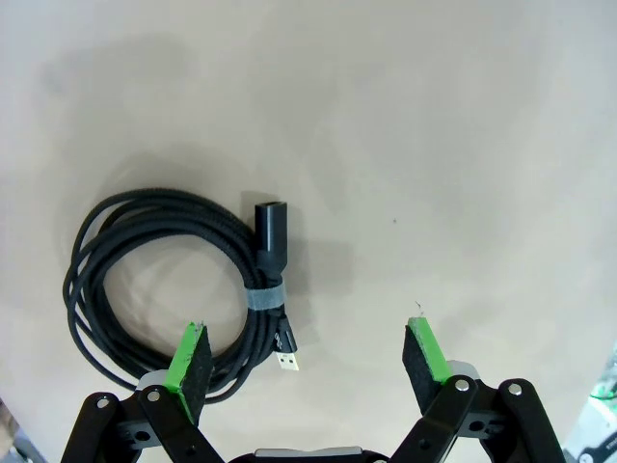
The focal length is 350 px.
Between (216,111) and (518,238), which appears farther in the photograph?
(518,238)

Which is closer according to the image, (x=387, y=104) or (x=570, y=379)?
(x=387, y=104)

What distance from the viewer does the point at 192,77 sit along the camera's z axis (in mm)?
147

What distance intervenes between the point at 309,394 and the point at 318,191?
134 mm

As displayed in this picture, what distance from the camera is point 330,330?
198 millimetres

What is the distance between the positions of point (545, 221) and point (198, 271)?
20.9 cm

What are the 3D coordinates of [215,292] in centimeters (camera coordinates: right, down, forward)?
(-5.0, 3.0, 18.6)

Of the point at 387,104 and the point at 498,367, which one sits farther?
the point at 498,367

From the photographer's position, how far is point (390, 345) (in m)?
0.205

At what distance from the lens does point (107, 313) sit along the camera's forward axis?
0.180 meters

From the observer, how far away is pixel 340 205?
17.3cm

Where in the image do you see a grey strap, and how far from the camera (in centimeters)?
[265,298], 16.3 centimeters

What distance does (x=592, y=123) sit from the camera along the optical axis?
0.532 feet

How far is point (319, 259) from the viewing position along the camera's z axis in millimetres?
182

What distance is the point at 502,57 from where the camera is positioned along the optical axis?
149mm

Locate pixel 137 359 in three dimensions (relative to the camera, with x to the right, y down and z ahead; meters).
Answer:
(-0.105, 0.075, 0.189)

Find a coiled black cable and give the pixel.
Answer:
[159, 280]

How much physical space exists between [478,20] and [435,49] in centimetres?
3.4

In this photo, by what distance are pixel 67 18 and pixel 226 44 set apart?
9.6 centimetres
